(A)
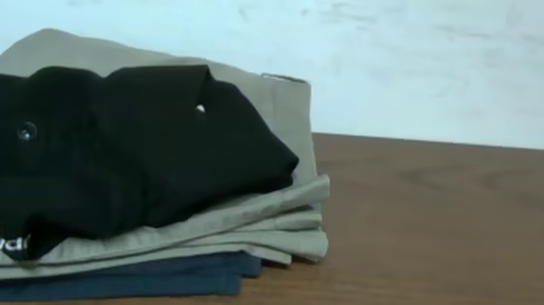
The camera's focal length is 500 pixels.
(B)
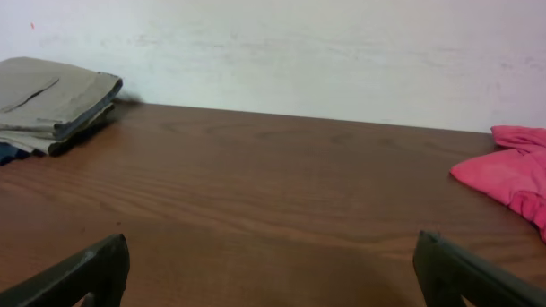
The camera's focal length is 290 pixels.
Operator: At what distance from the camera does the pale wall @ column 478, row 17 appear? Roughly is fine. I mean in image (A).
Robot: about 55 cm
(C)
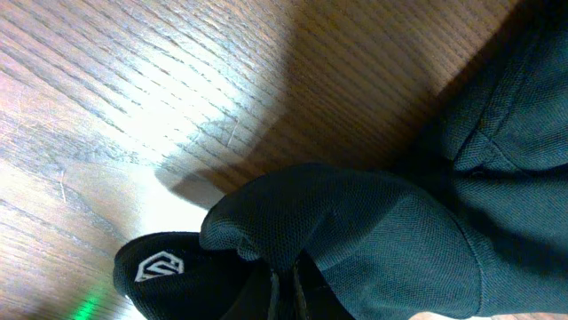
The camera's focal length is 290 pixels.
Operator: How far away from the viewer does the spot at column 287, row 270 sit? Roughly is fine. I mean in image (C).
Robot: about 8 cm
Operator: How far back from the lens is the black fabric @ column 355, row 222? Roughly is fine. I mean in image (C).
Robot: about 11 cm
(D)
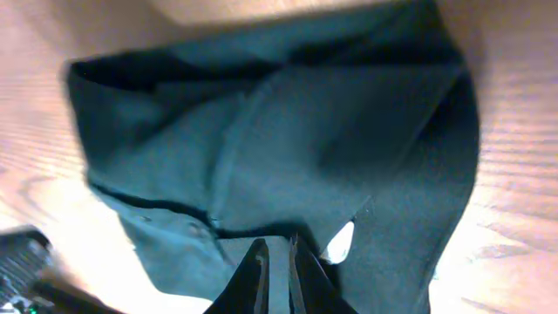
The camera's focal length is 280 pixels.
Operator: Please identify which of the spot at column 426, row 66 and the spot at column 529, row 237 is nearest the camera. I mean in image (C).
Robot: the spot at column 426, row 66
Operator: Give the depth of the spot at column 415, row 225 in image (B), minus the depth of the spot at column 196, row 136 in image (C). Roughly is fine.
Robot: 20 cm
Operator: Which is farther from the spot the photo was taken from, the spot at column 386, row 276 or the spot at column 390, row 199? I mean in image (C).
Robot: the spot at column 386, row 276
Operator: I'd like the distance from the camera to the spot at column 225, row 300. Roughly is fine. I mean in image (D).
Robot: about 6 cm
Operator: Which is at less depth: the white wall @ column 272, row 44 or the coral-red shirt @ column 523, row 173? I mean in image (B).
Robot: the coral-red shirt
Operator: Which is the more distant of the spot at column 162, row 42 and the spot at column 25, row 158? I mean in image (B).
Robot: the spot at column 162, row 42
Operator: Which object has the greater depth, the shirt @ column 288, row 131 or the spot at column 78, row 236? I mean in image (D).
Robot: the spot at column 78, row 236
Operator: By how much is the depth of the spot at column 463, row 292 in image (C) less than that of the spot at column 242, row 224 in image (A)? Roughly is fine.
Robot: 22 cm
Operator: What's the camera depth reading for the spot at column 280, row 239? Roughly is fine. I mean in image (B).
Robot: about 32 cm
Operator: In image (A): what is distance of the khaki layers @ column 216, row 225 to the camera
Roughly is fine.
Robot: about 35 cm
